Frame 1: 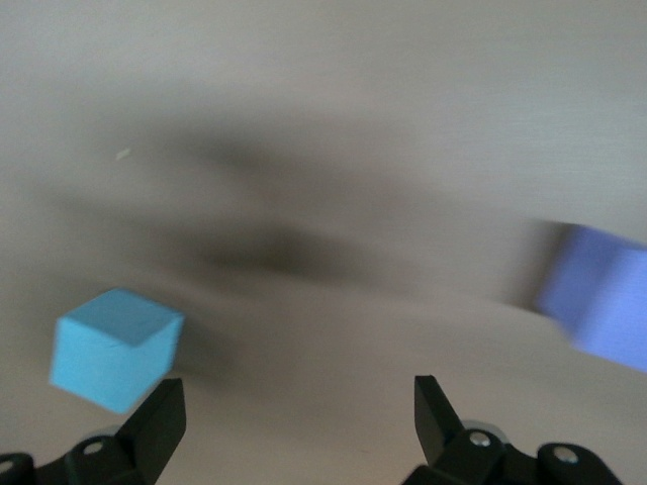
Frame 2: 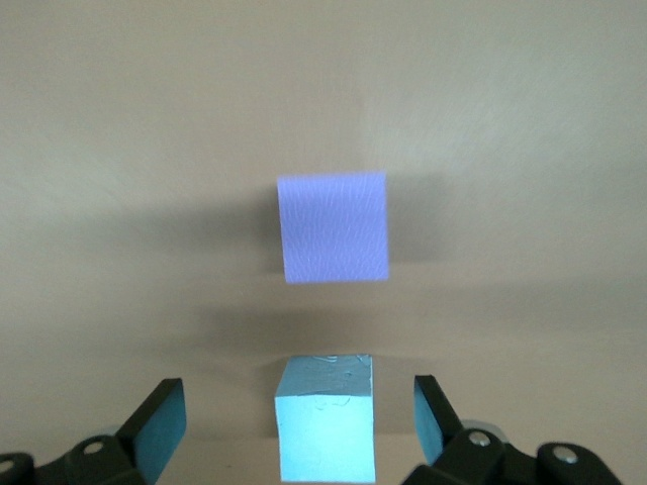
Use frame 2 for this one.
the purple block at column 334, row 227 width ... 0.061 metres
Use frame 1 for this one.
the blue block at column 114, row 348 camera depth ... 0.269 metres
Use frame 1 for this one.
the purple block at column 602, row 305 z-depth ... 0.199 metres
